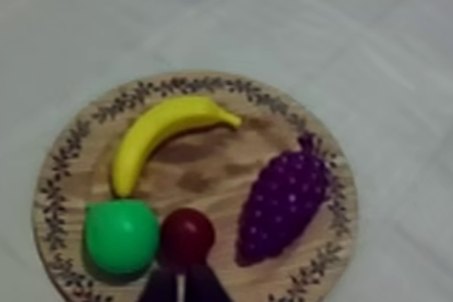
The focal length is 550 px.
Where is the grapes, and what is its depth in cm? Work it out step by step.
Position in the image: (283, 203)
Edges: (239, 261), (316, 154)
Apparent span = √((316 − 239)² + (261 − 154)²) = 132 px
Physical span ≈ 12.7 cm
Distance = focal length × physical span / apparent span = 550 × 12.7 / 132 = 52.9 cm
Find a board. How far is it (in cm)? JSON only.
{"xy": [330, 274], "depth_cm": 49.1}
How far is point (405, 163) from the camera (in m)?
0.571
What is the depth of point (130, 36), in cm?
69.6
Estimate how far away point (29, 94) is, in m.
0.646
